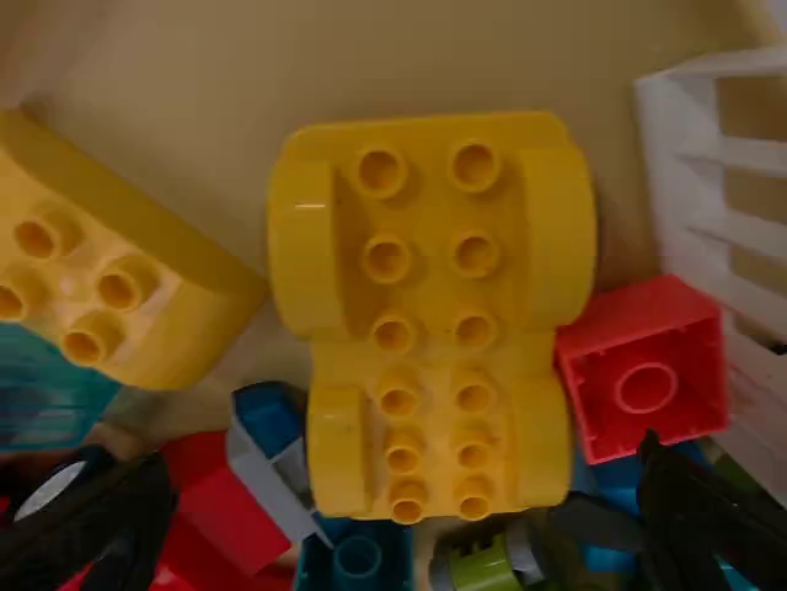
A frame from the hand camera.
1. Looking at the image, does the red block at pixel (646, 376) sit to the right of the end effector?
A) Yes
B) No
A
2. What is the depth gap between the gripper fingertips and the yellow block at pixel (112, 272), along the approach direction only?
1.3 cm.
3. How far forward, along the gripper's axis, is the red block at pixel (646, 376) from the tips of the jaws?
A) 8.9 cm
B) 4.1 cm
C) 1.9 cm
C
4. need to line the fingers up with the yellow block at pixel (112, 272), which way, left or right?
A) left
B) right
A
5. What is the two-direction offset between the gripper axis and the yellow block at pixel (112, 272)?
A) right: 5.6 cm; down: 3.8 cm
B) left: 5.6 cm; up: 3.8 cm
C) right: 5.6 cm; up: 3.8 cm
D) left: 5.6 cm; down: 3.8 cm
B
